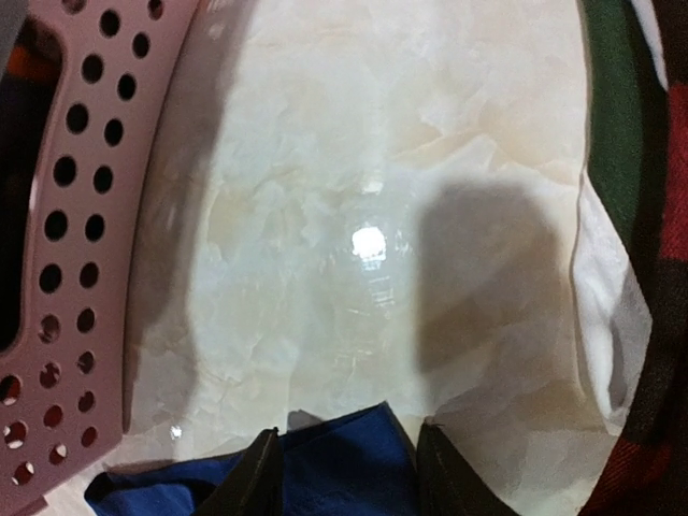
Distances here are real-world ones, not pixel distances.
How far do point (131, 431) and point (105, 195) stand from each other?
9.3 centimetres

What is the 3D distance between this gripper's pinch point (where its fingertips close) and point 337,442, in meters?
0.006

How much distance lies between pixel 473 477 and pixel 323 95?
0.106 meters

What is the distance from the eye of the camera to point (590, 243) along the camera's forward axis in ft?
0.263

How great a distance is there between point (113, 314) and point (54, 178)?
0.052 metres

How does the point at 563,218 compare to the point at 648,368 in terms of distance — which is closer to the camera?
the point at 648,368

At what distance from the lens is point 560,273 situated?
88 millimetres

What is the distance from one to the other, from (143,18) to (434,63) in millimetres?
91

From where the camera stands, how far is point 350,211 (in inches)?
3.93

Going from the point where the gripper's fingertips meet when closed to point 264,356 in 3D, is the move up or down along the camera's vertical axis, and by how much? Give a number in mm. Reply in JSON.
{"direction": "up", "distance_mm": 23}

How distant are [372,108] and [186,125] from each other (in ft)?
0.207

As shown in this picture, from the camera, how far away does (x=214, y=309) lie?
0.358 ft

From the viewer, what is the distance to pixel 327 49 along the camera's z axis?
0.332 ft

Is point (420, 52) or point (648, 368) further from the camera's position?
point (420, 52)

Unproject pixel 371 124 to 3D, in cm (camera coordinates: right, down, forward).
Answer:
(0.7, -3.7, 9.9)

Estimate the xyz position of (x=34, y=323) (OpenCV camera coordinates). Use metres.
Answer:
(-0.083, 0.018, 0.072)

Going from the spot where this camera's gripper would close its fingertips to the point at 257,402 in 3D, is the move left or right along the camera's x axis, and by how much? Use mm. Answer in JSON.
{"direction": "left", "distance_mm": 29}

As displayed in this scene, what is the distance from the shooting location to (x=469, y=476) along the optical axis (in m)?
0.064

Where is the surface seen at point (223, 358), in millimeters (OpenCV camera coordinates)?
(-39, 32, 109)

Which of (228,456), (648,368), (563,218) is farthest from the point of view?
(228,456)

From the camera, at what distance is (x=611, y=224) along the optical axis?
0.246 ft

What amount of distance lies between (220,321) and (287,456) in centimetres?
4.9

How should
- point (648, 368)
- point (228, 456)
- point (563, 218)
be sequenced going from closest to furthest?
point (648, 368) < point (563, 218) < point (228, 456)

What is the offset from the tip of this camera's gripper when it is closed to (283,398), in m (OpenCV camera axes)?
(-0.020, -0.010, 0.011)

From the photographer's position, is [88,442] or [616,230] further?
[88,442]

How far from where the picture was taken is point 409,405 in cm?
9.7

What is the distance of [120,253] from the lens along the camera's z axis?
0.106 m
